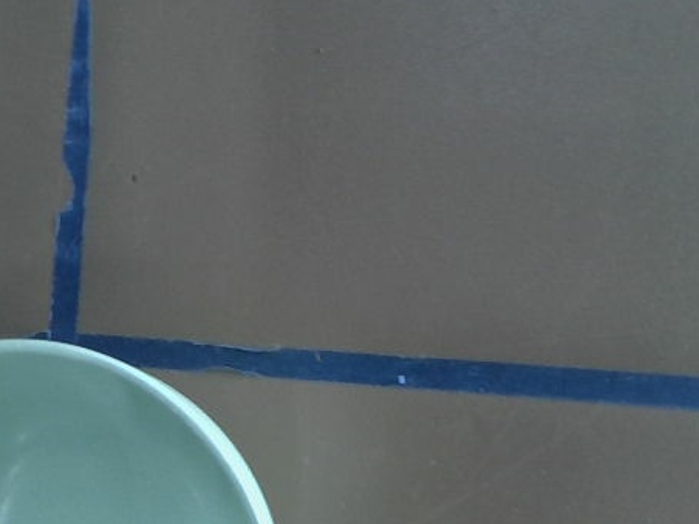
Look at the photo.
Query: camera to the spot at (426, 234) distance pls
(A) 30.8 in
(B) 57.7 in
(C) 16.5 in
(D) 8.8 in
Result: (D) 8.8 in
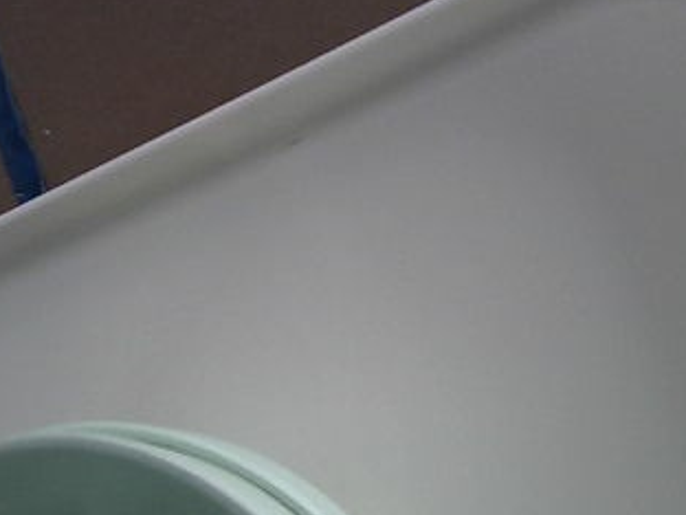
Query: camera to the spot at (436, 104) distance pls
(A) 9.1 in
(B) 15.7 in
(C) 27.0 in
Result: (A) 9.1 in
